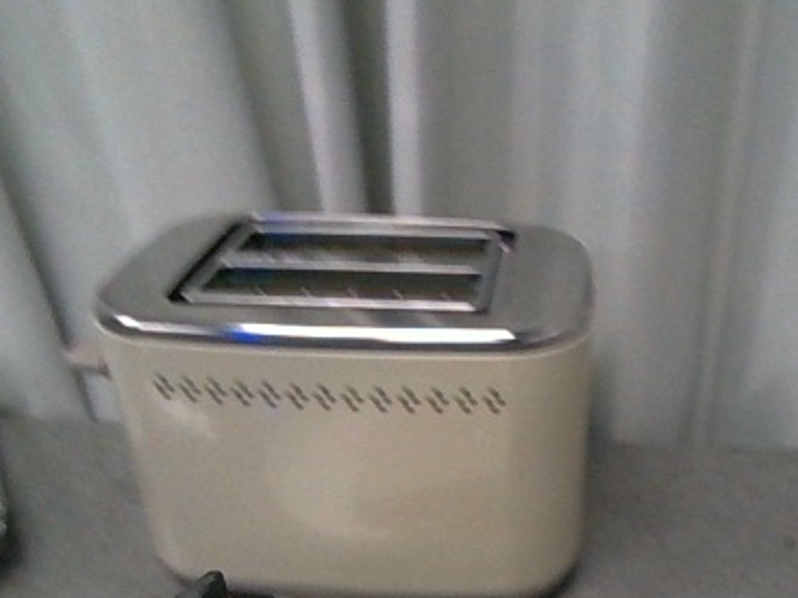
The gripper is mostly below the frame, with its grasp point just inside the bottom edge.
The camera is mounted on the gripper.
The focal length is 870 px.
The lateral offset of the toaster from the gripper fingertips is 7.7 cm left.
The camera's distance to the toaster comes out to 41.0 cm.
